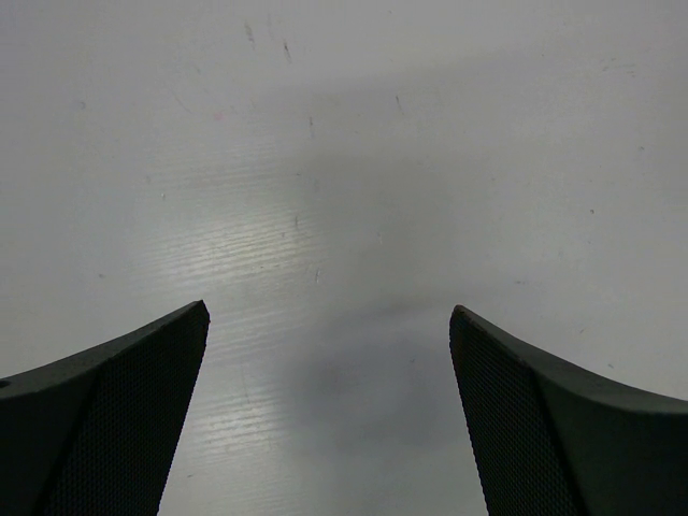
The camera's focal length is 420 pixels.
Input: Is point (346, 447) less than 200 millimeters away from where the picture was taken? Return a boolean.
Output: False
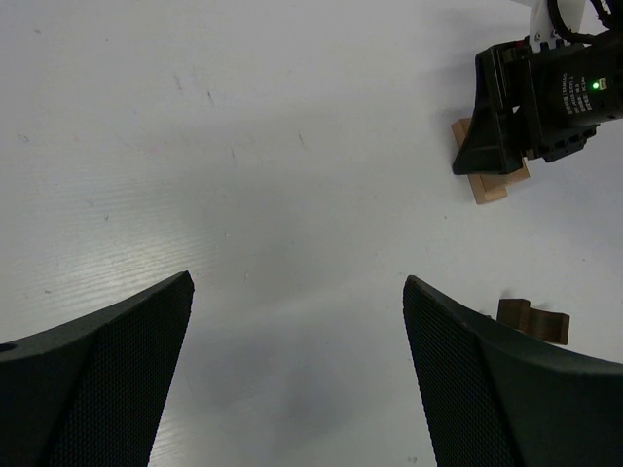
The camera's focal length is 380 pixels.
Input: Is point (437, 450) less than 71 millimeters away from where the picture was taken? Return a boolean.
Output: False
